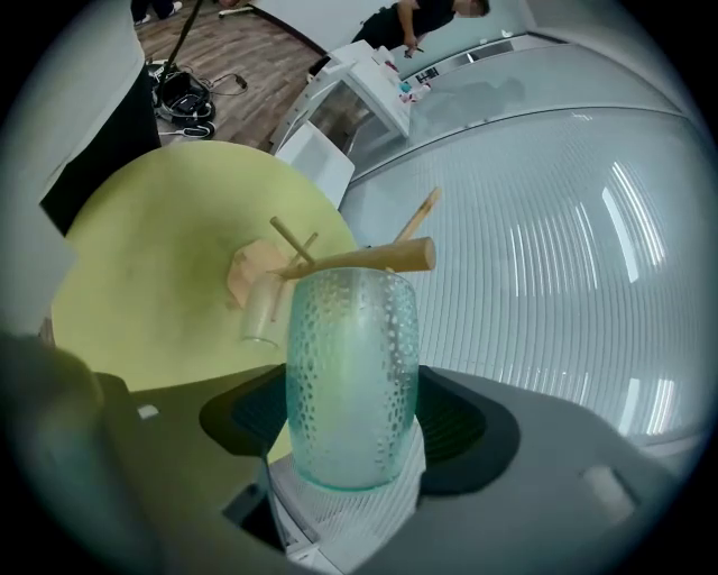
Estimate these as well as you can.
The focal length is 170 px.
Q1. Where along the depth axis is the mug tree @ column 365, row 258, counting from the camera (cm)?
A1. 13.0

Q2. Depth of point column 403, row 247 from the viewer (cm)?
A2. 10.7

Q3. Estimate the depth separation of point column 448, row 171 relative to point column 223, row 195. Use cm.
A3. 30.3

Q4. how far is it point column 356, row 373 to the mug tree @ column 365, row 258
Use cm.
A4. 8.7

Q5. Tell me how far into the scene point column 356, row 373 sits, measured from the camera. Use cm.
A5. 6.5

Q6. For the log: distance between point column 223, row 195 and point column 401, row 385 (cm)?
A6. 41.2

